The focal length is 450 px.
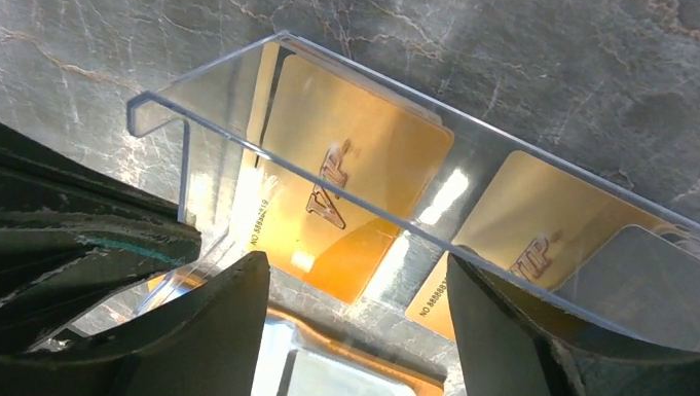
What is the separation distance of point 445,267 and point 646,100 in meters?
0.09

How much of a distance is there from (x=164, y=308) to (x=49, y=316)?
0.158 feet

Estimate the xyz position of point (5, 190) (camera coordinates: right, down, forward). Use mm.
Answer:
(-67, -1, 87)

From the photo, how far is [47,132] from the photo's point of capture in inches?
8.05

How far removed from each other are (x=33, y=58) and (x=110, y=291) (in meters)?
0.12

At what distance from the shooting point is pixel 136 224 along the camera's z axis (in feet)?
0.39

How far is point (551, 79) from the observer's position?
12.2 centimetres

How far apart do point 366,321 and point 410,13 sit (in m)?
0.13

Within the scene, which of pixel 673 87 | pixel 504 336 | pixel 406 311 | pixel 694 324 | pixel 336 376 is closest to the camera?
pixel 504 336

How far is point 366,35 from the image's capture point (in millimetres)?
133

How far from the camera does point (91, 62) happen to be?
0.570 feet

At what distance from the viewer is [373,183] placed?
0.15m

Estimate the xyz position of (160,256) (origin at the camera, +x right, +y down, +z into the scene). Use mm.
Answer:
(-57, 18, 135)

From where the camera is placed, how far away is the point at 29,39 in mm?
178

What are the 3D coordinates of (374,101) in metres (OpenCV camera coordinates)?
(0.008, -0.030, 0.138)

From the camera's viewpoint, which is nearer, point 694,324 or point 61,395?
point 61,395

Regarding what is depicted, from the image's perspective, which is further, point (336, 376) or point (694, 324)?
point (336, 376)

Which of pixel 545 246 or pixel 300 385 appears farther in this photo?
pixel 300 385

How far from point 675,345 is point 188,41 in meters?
0.20

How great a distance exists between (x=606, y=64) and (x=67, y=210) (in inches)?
5.37

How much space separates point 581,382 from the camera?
5.9 cm

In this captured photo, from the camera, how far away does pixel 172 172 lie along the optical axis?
191 mm

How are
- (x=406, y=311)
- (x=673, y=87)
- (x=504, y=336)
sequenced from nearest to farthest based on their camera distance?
1. (x=504, y=336)
2. (x=673, y=87)
3. (x=406, y=311)
